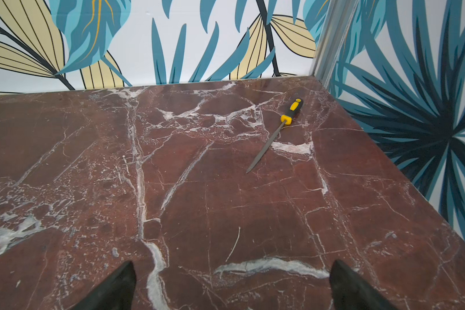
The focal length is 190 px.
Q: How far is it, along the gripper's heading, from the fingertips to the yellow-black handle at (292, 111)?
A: Approx. 25.3 centimetres
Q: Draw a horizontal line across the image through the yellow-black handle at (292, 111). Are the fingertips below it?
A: Yes
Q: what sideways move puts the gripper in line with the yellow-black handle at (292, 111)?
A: Right: 9.6 centimetres
